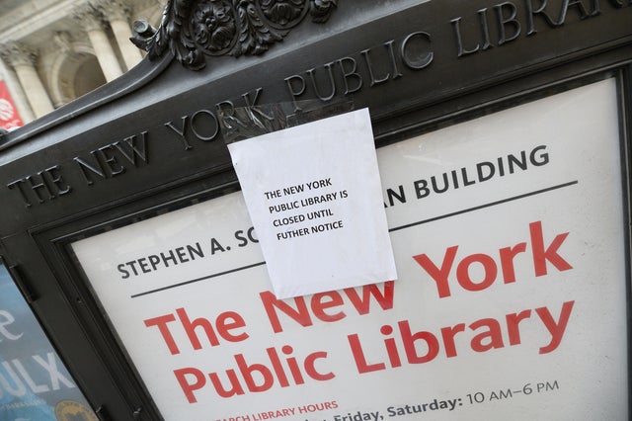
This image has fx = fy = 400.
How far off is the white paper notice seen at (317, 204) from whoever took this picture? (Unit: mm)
The white paper notice seen at (317, 204) has a depth from the camera of 644 mm.
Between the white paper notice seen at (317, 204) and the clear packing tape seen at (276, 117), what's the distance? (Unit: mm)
Taking depth into account, the white paper notice seen at (317, 204) and the clear packing tape seen at (276, 117) are 151 mm apart.
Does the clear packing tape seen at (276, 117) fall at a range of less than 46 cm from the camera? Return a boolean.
False
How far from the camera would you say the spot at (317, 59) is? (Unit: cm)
In camera coordinates, the spot at (317, 59) has a depth of 58.3 cm.
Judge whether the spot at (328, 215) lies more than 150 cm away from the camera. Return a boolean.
False
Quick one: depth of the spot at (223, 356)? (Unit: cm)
The z-distance from the camera to the spot at (223, 356) is 76.6 cm.
